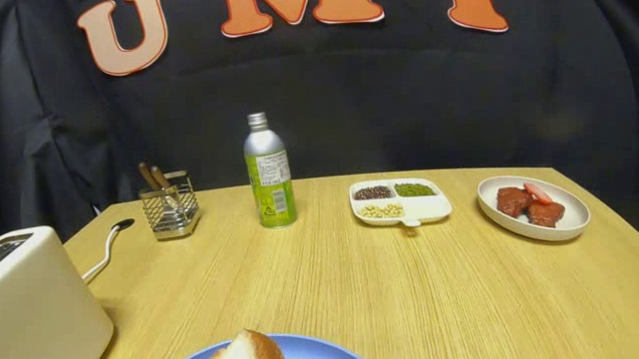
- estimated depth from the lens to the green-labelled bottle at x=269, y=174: 50 cm
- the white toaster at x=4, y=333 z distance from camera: 13 cm
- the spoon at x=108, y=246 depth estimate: 48 cm
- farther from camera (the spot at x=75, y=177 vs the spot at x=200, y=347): The spot at x=75, y=177
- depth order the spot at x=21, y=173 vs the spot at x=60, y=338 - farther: The spot at x=21, y=173
